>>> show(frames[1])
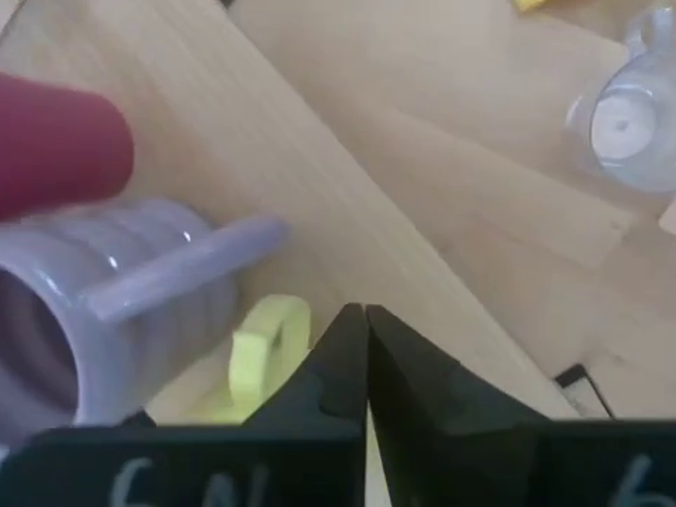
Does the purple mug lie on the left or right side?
left

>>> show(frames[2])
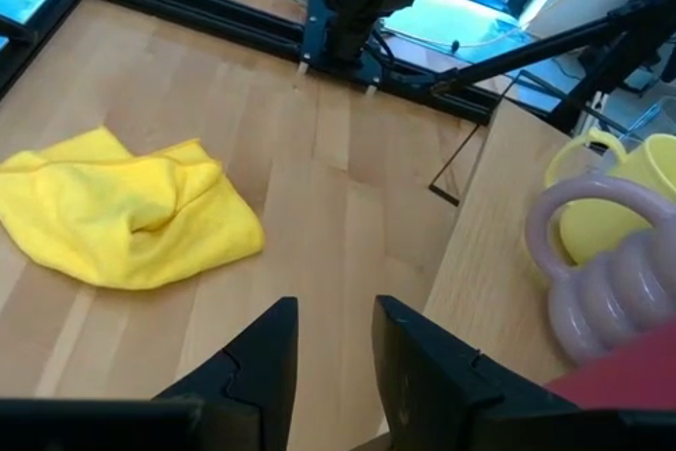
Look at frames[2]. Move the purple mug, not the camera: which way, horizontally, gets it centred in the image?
left

